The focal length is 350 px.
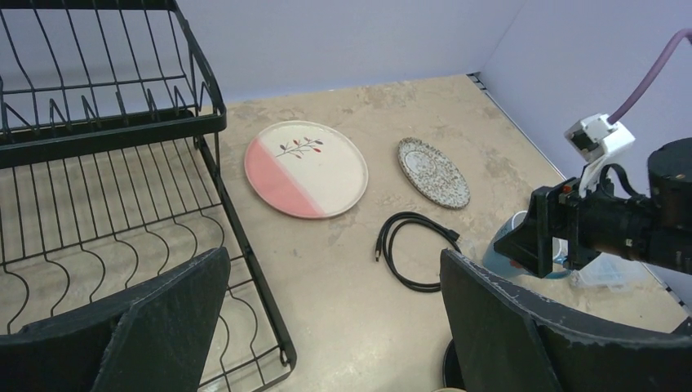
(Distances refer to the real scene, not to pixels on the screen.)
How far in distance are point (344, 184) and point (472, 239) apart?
0.244m

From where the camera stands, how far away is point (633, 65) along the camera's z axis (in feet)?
2.227

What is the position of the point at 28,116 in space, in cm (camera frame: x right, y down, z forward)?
(-48.7, -12.2, 52.6)

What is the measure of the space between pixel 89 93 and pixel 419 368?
637 mm

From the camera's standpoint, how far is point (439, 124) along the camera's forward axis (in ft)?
2.562

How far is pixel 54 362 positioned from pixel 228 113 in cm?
63.4

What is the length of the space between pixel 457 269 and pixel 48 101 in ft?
2.158

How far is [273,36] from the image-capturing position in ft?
2.001

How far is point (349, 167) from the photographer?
63.1 centimetres

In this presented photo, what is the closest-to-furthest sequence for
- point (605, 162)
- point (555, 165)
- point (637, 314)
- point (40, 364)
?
point (40, 364) → point (605, 162) → point (637, 314) → point (555, 165)

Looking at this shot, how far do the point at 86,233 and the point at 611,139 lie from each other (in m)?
0.613

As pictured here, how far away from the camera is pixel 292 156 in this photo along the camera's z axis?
0.611 metres

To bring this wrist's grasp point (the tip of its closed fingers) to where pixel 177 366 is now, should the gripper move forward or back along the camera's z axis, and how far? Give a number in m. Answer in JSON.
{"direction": "back", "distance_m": 0.045}

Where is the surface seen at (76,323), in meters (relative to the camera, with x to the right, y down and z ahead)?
(-0.057, 0.026, 0.072)

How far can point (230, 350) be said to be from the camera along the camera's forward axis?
0.418 meters

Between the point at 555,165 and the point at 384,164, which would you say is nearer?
the point at 384,164

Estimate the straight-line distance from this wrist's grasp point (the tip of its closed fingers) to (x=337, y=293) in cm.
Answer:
36.6

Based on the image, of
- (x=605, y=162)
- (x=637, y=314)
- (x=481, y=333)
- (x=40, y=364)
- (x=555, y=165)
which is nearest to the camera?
(x=40, y=364)

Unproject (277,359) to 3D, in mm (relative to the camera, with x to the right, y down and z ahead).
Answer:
(-90, 198, 428)

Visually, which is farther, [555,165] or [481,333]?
[555,165]

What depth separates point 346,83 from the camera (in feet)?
2.552

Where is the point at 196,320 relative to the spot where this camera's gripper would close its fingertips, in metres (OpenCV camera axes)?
(-0.043, 0.016, -0.033)

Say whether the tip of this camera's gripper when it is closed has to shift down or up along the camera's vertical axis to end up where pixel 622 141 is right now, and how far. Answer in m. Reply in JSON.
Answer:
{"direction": "up", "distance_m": 0.077}

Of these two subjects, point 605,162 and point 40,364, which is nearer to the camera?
point 40,364

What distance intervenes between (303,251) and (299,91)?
0.366 m

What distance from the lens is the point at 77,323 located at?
7.2cm

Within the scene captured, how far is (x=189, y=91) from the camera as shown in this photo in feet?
2.034
